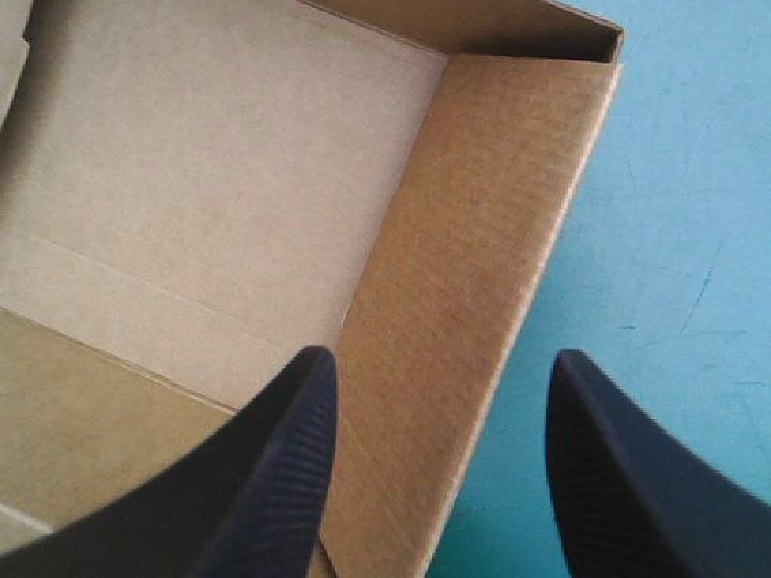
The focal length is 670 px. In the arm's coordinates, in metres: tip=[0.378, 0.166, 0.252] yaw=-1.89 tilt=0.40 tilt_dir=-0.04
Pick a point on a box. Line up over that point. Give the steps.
Box: at (289, 135)
Going straight down, the gripper lands at: (464, 342)
Error right in the image: about -0.082 m
Error up in the image: about 0.070 m
Image right, in the arm's axes = (cos(yaw), sin(yaw)) = (cos(-1.89), sin(-1.89)) = (-0.314, -0.949)
Image up, in the arm's axes = (-sin(yaw), cos(yaw)) = (0.949, -0.314)
Move = error right * image right + error up * image up = -0.082 * (-0.314, -0.949) + 0.070 * (0.949, -0.314) = (0.092, 0.056) m
Target = tip + move = (0.378, 0.166) + (0.092, 0.056) = (0.470, 0.222) m
Length of the move = sqrt(0.092^2 + 0.056^2) = 0.108 m
Lined up already (within 0.02 m)? 0.108 >= 0.02, so no
